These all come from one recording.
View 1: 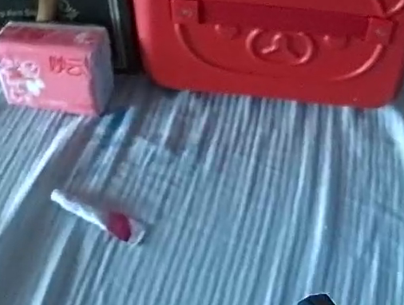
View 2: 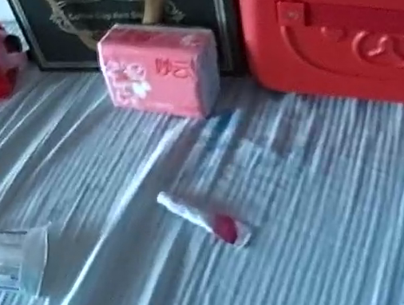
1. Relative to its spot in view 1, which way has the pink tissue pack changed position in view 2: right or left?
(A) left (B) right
B
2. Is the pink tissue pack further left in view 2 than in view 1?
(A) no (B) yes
A
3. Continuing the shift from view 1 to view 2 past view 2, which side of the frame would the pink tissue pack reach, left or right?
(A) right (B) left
A
